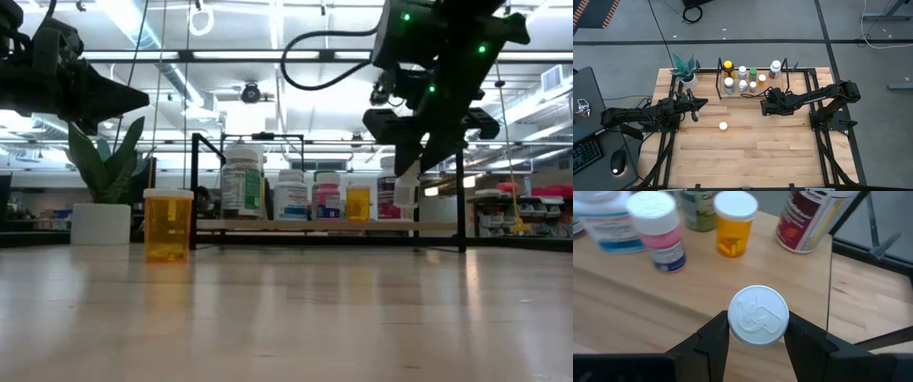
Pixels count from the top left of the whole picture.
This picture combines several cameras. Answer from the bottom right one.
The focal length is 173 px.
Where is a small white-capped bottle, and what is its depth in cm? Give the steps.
Pixel: (758, 315)
Edges: (727, 315), (788, 315)
Apparent span = 788 - 727 = 61 px
Physical span ≈ 3.3 cm
Depth = focal length · physical span / apparent span = 173 · 3.3 / 61 = 9.4 cm
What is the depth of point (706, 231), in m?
0.239
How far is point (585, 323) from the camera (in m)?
0.202
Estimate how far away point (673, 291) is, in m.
0.189
